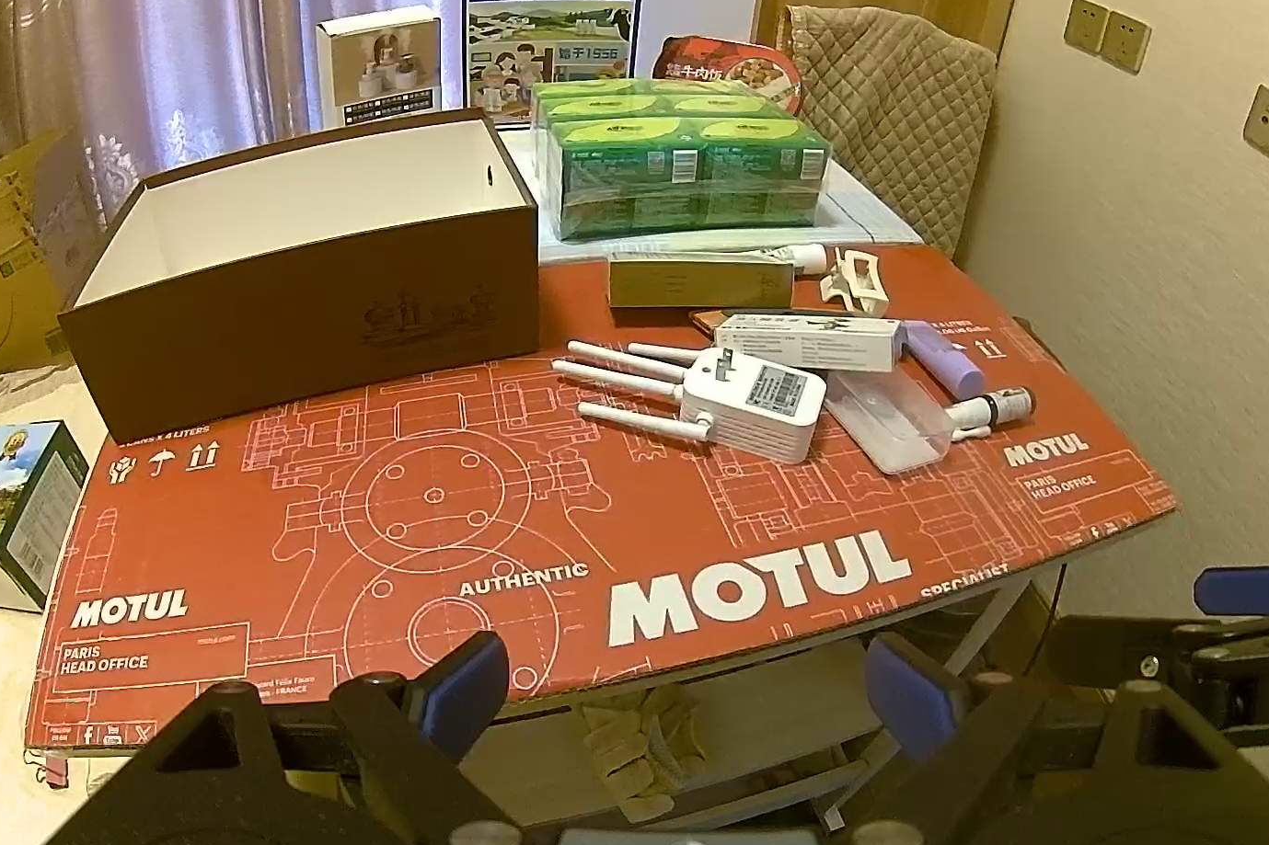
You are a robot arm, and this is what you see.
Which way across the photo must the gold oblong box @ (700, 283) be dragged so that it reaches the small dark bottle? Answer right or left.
right
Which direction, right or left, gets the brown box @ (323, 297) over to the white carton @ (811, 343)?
right
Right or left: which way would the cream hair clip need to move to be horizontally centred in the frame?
left
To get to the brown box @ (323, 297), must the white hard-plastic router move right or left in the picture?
left
